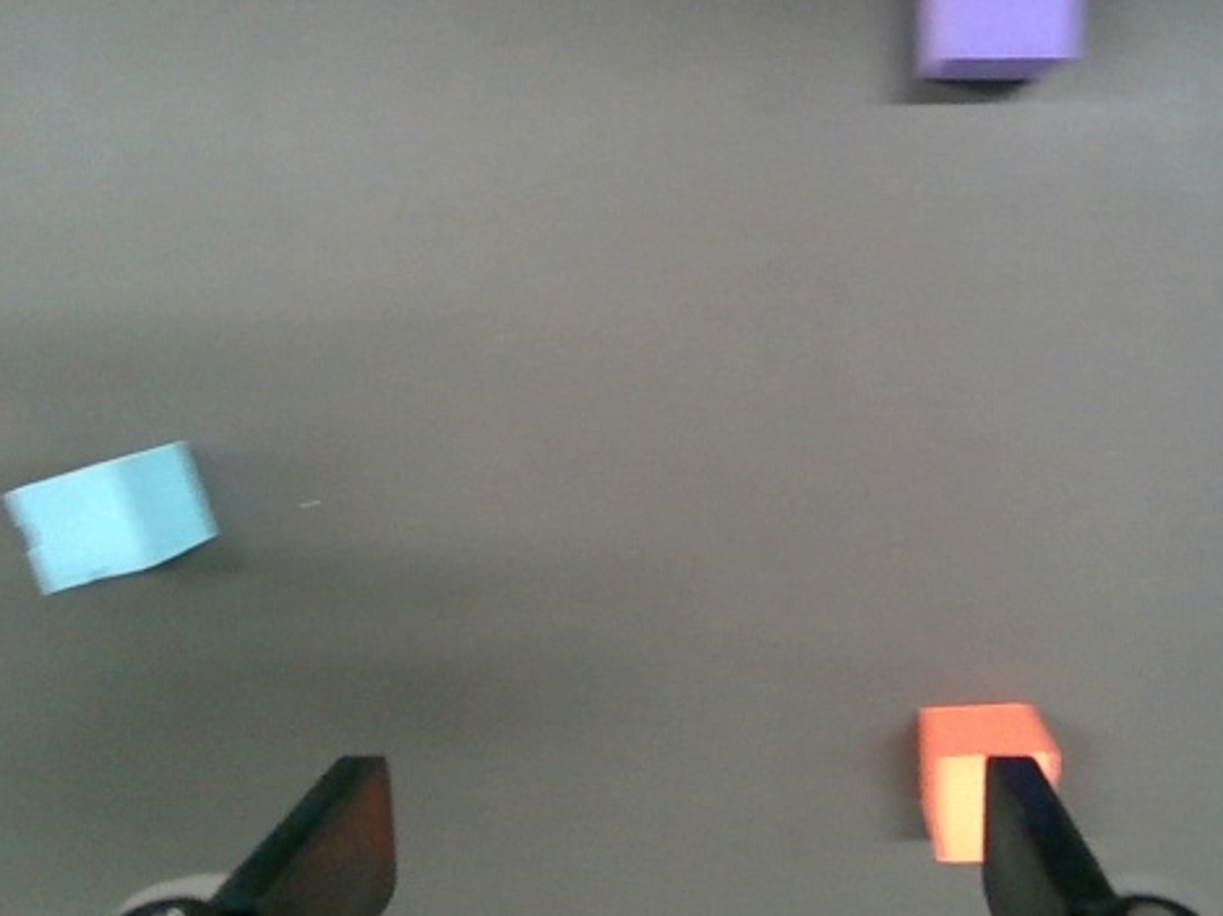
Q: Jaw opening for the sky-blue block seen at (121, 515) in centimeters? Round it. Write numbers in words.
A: Six centimetres
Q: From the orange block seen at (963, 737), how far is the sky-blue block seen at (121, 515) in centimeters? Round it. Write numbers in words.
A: Forty-seven centimetres
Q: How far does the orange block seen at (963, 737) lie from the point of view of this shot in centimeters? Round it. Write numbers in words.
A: Fifty-five centimetres
